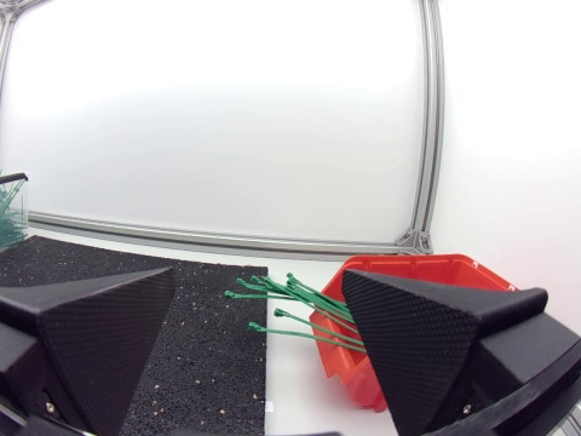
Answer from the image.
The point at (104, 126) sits 540 millimetres from the camera.
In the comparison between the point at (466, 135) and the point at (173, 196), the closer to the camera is the point at (466, 135).
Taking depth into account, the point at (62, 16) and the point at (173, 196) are 682 millimetres apart.
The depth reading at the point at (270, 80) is 553 millimetres.
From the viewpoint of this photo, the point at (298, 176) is 617 millimetres away.
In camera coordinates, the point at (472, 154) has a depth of 464 millimetres.
